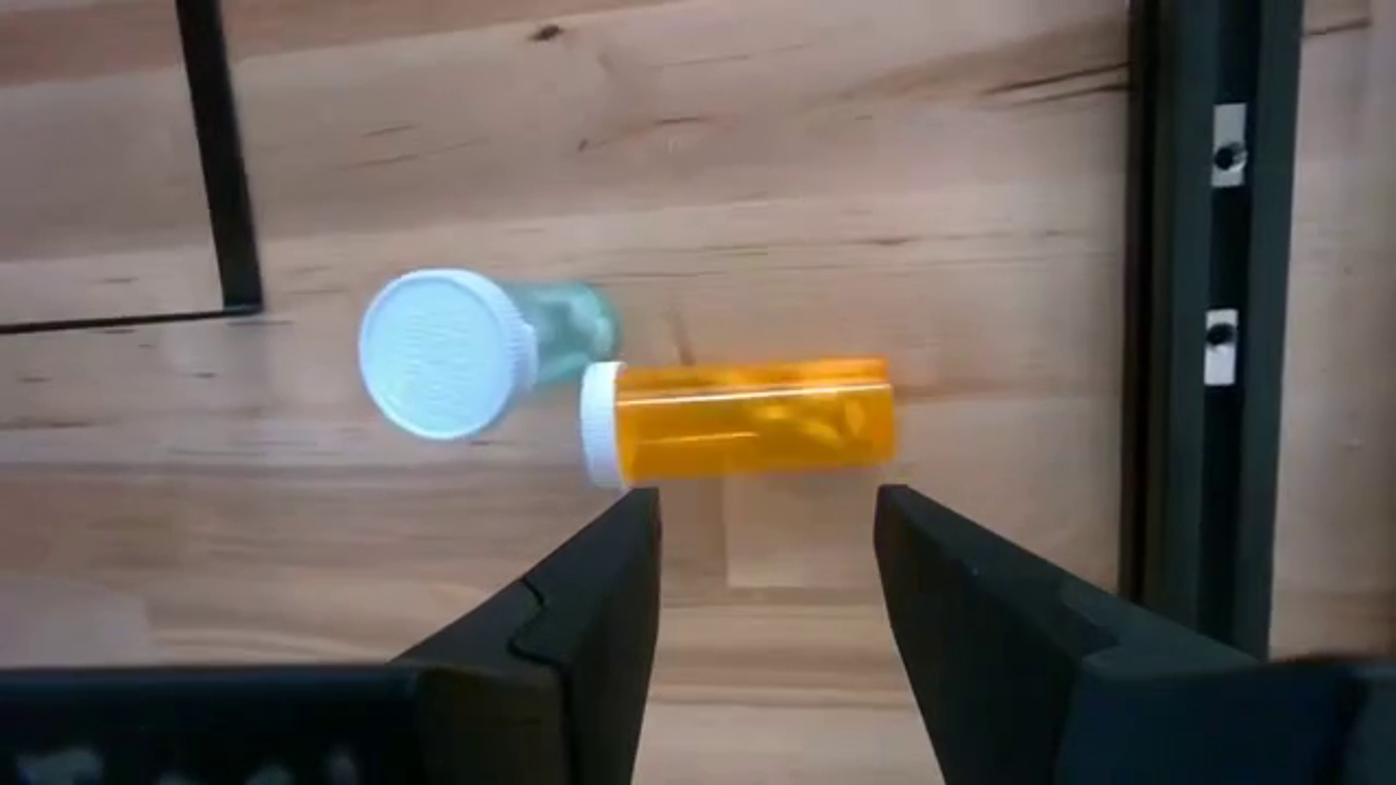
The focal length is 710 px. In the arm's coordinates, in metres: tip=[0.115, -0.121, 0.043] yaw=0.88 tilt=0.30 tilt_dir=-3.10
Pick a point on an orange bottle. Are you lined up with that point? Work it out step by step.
Orange bottle: pixel (742, 419)
Spot straight below the gripper: (802, 456)
Gap right in the image ≈ -0.013 m
Gap up in the image ≈ 0.008 m
Image right, in the arm's axes = (cos(yaw), sin(yaw)) = (cos(0.88), sin(0.88)) = (0.637, 0.771)
Image up, in the arm's axes = (-sin(yaw), cos(yaw)) = (-0.771, 0.637)
Move = gap right * image right + gap up * image up = -0.013 * (0.637, 0.771) + 0.008 * (-0.771, 0.637) = (-0.014, -0.005) m
Target = tip + move = (0.115, -0.121) + (-0.014, -0.005) = (0.101, -0.126) m
Distance to move = sqrt((-0.014)^2 + (-0.005)^2) = 0.015 m
Lined up (within 0.02 m)? 0.015 < 0.02, so yes
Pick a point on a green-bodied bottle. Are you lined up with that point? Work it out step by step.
Green-bodied bottle: pixel (456, 347)
Spot straight below the gripper: (802, 456)
Gap right in the image ≈ -0.049 m
Gap up in the image ≈ 0.025 m
Image right, in the arm's axes = (cos(yaw), sin(yaw)) = (cos(0.88), sin(0.88)) = (0.637, 0.771)
Image up, in the arm's axes = (-sin(yaw), cos(yaw)) = (-0.771, 0.637)
Move = gap right * image right + gap up * image up = -0.049 * (0.637, 0.771) + 0.025 * (-0.771, 0.637) = (-0.050, -0.022) m
Target = tip + move = (0.115, -0.121) + (-0.050, -0.022) = (0.065, -0.143) m
Distance to move = sqrt((-0.050)^2 + (-0.022)^2) = 0.055 m
Lined up (within 0.02 m)? 0.055 >= 0.02, so no
